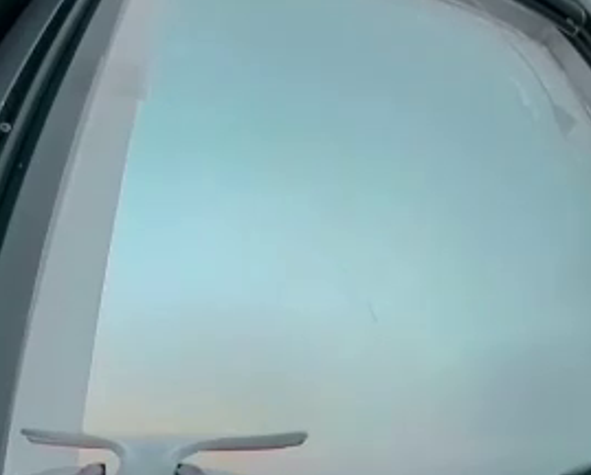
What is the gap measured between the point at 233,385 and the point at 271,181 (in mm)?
150

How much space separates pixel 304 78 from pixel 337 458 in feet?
1.060

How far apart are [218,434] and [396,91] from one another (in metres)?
0.364

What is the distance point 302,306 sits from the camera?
0.216m

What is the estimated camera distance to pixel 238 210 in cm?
23.8

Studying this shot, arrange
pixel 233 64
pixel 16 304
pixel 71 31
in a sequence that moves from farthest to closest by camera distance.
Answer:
1. pixel 233 64
2. pixel 71 31
3. pixel 16 304

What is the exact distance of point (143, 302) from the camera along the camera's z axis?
0.184m

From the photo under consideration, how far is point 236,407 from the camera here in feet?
0.561

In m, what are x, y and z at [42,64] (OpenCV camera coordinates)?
(-0.155, -0.130, 0.176)

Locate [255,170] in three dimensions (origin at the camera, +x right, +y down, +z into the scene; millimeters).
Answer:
(-28, -51, 261)

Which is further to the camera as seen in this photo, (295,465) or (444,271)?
(444,271)

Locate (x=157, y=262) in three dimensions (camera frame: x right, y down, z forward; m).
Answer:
(-0.086, 0.014, 0.199)

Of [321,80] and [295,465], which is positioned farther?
[321,80]

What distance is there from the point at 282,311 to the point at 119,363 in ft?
0.345

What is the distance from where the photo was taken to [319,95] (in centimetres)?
33.2

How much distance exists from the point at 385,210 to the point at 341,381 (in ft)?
0.450

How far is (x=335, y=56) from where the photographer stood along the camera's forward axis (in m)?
0.378

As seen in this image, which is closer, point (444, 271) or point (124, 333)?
point (124, 333)

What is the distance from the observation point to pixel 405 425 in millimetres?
201

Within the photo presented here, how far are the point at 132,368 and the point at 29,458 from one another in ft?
0.253

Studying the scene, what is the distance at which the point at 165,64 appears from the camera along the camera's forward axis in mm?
304

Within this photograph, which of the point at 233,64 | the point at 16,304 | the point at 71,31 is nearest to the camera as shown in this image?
the point at 16,304

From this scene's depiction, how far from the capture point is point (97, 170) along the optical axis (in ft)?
0.718
